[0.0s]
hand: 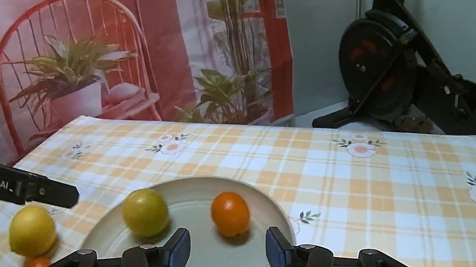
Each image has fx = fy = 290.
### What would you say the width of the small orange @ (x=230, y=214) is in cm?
Best guess: 3.4 centimetres.

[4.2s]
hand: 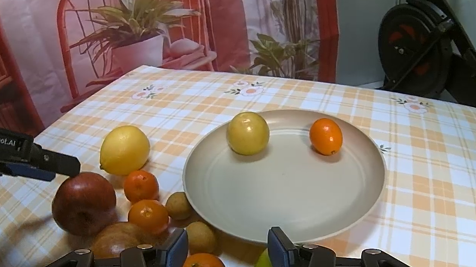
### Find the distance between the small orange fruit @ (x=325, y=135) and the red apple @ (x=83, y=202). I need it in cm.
approx 24.3 centimetres

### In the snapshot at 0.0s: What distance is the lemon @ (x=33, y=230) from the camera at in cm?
I'd say 24.9 centimetres.

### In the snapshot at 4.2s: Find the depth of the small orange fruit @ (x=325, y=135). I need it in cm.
I'd estimate 28.3 centimetres.

